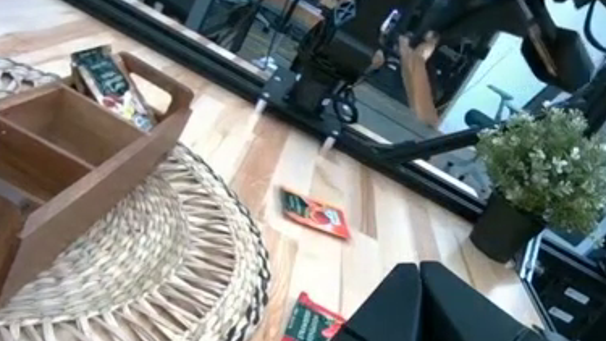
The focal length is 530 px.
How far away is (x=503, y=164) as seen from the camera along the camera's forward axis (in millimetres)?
661

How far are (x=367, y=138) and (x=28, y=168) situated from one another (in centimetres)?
56.4

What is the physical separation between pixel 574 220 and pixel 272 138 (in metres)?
0.407

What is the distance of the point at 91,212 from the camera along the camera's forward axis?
34.4 cm

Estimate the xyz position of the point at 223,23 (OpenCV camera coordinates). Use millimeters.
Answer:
(-390, -744, 2780)

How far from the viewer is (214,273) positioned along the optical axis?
0.380m

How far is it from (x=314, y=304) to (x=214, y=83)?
426 mm

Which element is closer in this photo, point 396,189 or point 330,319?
point 330,319

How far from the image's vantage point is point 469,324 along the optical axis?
2.86 inches

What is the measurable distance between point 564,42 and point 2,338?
37.9 cm

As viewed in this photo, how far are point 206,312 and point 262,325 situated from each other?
1.65 inches

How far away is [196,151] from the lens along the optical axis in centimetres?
54.3

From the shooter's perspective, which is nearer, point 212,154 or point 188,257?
point 188,257

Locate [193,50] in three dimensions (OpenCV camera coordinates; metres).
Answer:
(-0.151, -0.167, 0.773)

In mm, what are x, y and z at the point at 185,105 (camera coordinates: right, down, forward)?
(-99, -55, 469)

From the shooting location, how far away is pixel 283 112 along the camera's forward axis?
0.752 metres

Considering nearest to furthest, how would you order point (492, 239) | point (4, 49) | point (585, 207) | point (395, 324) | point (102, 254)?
point (395, 324), point (102, 254), point (4, 49), point (585, 207), point (492, 239)

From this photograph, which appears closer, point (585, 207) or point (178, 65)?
point (585, 207)

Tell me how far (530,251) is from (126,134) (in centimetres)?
58.7

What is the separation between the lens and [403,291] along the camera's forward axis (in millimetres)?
87

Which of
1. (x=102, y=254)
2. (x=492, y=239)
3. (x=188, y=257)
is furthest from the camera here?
(x=492, y=239)

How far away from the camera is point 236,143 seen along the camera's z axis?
60.7 cm

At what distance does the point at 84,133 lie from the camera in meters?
0.400
